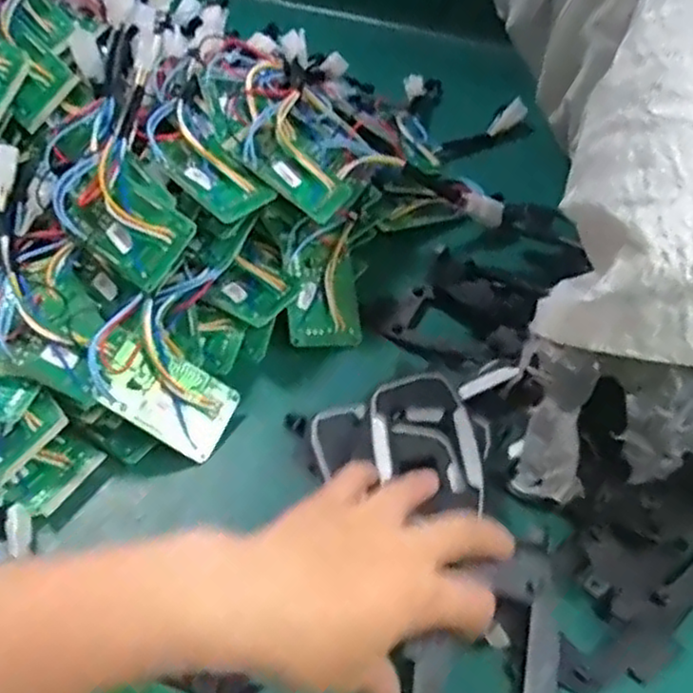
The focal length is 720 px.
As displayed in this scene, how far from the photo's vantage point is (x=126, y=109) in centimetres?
46.9

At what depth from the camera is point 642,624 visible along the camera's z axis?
0.34 m

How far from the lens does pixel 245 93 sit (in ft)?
1.65

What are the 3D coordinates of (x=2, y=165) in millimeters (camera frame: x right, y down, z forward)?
(-225, -118, 471)

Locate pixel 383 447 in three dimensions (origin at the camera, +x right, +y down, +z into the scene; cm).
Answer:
(2.0, 5.5, 39.1)

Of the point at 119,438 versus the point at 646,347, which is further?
the point at 119,438

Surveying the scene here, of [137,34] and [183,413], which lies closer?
[183,413]

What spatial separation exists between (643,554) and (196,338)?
0.28 meters

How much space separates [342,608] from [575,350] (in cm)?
15.9

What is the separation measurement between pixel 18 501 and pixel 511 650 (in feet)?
0.88

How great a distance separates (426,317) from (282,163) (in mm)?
140

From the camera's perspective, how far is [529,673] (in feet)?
1.07

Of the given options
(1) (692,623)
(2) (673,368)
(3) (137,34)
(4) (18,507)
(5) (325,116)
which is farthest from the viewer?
(5) (325,116)

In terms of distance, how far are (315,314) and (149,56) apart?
0.675ft

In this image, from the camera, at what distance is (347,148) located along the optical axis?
20.57 inches

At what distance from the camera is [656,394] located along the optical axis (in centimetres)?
31.6

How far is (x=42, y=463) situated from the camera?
0.41 metres

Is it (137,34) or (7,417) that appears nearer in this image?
(7,417)

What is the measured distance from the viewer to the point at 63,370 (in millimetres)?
413

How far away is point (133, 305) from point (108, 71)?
175 mm

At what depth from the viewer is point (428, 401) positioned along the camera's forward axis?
0.41 metres

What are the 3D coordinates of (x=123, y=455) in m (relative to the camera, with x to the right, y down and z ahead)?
(-0.130, 0.064, 0.419)

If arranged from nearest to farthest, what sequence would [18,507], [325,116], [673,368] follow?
[673,368] < [18,507] < [325,116]
